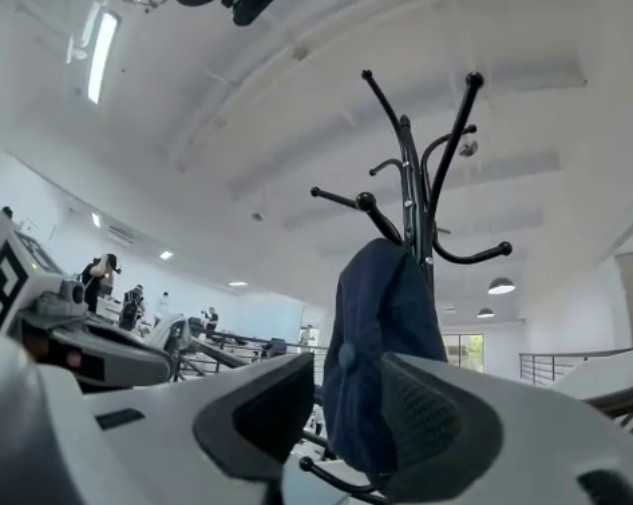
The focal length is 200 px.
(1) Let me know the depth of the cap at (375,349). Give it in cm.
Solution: 13.1
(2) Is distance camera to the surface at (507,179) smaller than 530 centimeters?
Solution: yes
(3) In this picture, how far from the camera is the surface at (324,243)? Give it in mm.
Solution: 5362
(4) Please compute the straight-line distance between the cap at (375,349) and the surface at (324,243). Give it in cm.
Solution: 524.3
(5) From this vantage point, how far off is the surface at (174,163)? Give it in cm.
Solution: 310.1
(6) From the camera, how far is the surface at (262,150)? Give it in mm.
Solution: 2962
